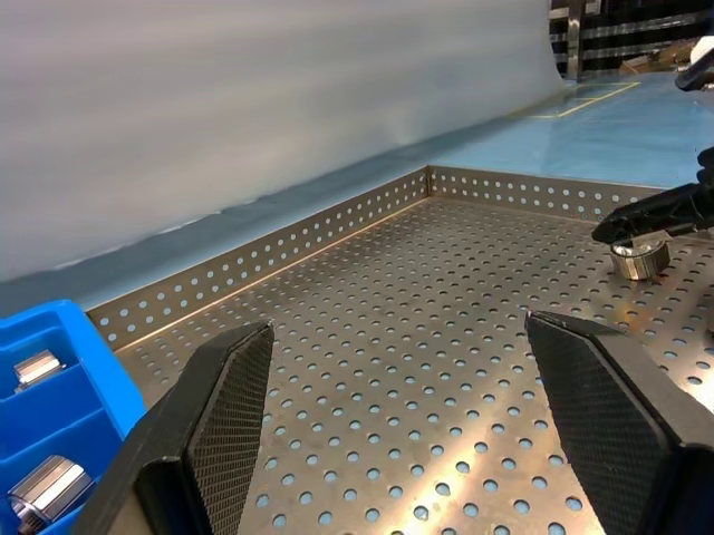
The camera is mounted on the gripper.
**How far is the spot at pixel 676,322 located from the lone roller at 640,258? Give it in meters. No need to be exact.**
About 0.06 meters.

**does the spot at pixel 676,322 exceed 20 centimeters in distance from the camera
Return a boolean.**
True

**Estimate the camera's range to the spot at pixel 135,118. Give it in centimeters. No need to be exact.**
About 51 centimeters.

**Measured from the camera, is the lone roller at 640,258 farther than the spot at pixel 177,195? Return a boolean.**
False

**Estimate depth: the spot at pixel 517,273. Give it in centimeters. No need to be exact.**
About 37 centimeters.

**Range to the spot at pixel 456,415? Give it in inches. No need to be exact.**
About 10 inches.

